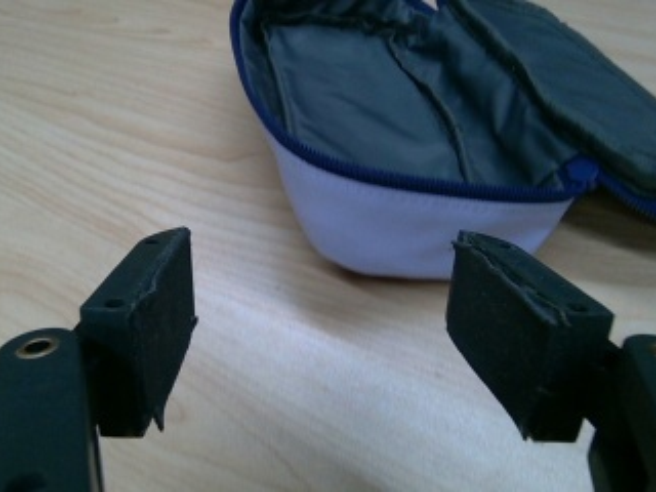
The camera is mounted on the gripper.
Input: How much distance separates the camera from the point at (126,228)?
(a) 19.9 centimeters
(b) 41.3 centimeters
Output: (a)
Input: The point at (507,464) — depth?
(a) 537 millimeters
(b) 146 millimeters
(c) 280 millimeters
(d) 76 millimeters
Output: (b)
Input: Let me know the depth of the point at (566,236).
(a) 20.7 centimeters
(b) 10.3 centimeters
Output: (a)
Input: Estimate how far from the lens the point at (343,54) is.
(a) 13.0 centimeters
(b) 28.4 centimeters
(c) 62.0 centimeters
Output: (b)
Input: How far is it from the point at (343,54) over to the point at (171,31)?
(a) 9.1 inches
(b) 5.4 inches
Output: (b)
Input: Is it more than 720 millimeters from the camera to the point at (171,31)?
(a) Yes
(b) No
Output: (b)
